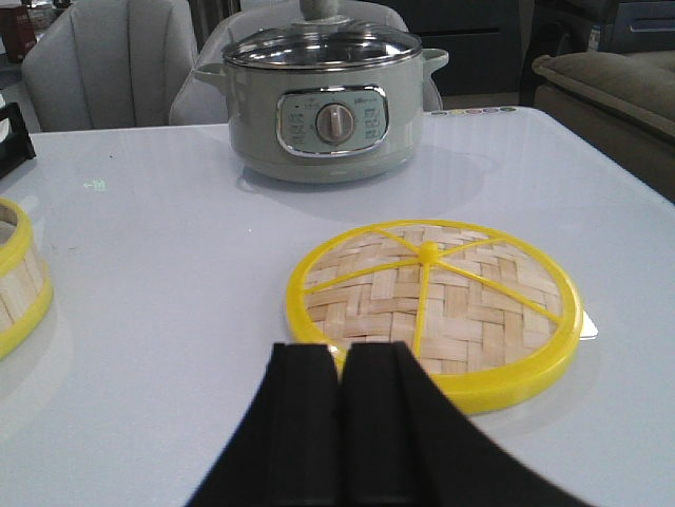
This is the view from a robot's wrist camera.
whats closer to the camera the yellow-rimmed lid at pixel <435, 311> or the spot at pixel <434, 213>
The yellow-rimmed lid at pixel <435, 311> sits closer.

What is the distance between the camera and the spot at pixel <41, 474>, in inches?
Its depth is about 11.5 inches.

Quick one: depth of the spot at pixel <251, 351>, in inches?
I'd estimate 14.7 inches.

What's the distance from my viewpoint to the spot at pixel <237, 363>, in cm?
Its depth is about 36.3 centimeters.

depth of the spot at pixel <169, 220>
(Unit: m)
Close to 0.558 meters.

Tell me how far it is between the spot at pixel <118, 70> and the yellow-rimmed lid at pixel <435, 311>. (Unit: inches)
It comes to 53.4 inches.

